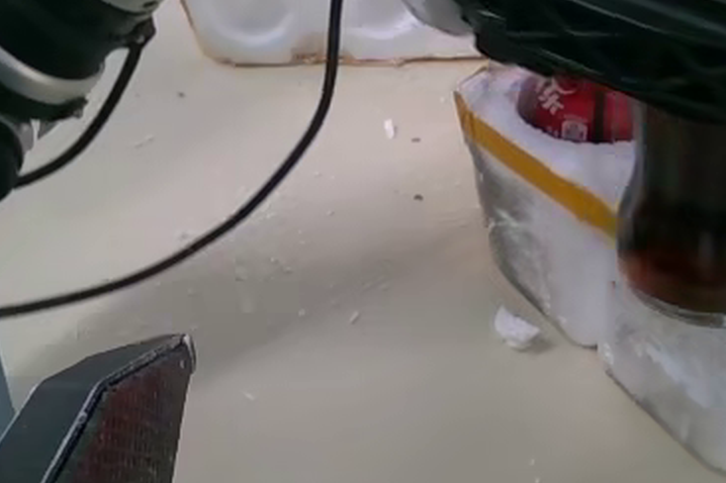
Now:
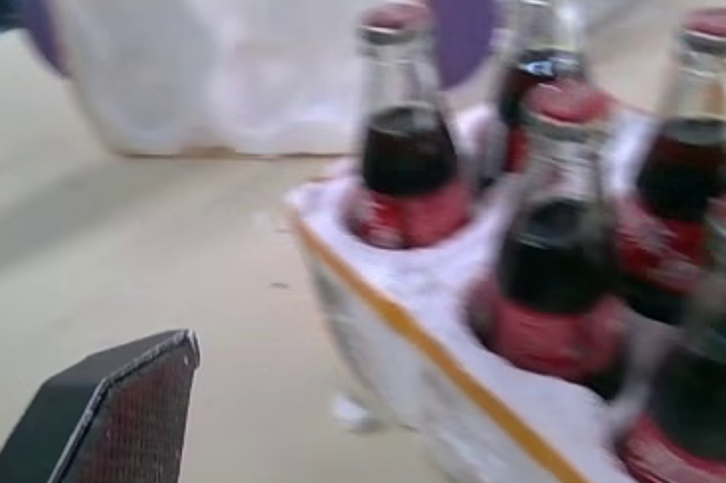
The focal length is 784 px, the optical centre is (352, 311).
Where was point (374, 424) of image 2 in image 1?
[545, 342]
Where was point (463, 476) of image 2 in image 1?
[660, 396]
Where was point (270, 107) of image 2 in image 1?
[390, 5]
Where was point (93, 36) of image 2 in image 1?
out of view
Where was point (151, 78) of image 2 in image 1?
out of view
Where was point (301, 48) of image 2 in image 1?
out of view
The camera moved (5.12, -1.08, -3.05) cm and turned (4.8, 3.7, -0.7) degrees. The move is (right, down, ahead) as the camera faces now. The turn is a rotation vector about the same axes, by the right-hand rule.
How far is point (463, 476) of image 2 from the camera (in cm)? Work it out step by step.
In image 1: (660, 396)
Lens distortion: small
With the camera's turn undone = (660, 396) rotated by (-4.8, -3.7, 0.7) degrees = (605, 464)
Shift in x = 605 - 463 = 142 px
Pixels from centre = 605 - 352 = 253 px
Depth = (focal length × move right - pixels from centre × move ahead) / shift = (784 × 5.12 - 253 × (-3.05)) / 142 = (4014.08 - (-771.65)) / 142 = 4785.73 / 142 = 33.7 cm
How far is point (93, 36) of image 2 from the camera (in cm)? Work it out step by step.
In image 1: out of view, so can't triangulate
Depth ≈ 52.4 cm
